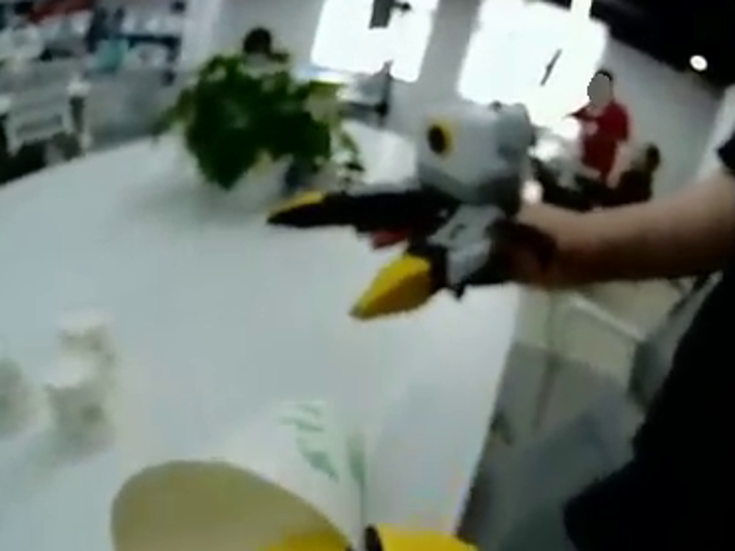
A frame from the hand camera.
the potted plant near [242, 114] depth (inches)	26.5
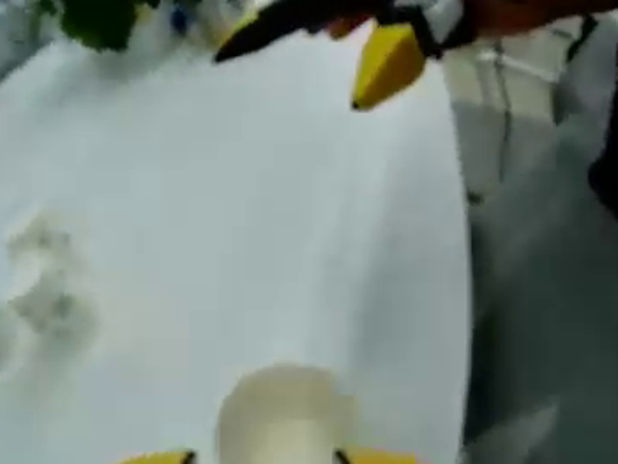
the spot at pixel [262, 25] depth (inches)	9.5
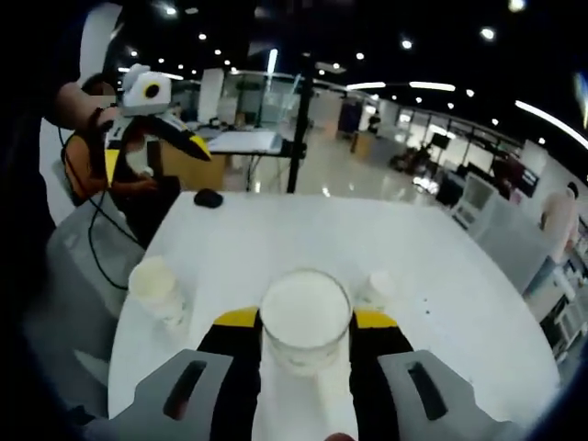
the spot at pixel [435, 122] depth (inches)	153.3
